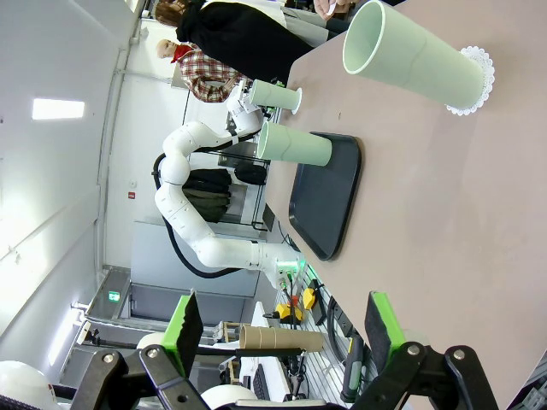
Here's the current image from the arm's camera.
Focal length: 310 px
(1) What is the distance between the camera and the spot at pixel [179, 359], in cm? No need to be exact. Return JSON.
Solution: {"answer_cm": 10}
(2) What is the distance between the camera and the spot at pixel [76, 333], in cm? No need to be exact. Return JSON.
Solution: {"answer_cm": 332}
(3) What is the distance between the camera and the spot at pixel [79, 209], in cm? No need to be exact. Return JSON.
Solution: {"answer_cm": 337}
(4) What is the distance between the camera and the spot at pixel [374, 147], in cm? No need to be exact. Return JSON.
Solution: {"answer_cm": 52}
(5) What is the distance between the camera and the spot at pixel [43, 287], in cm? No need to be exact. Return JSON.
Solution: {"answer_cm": 256}
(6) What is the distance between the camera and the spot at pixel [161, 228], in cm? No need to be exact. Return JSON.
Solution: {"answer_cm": 417}
